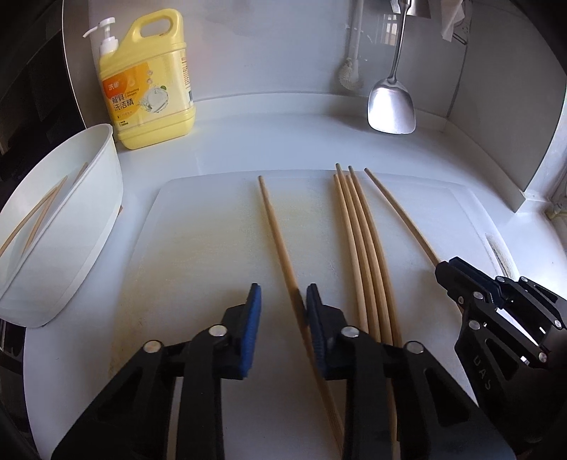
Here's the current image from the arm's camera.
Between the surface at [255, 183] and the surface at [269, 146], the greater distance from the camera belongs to the surface at [269, 146].
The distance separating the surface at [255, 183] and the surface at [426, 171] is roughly 24 centimeters.
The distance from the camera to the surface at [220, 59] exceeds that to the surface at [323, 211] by 8 centimeters.
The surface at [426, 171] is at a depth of 25 centimeters.
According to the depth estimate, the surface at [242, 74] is 29 centimeters from the camera.
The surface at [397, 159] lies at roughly 26 centimeters from the camera.
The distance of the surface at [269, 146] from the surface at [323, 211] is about 14 centimeters.
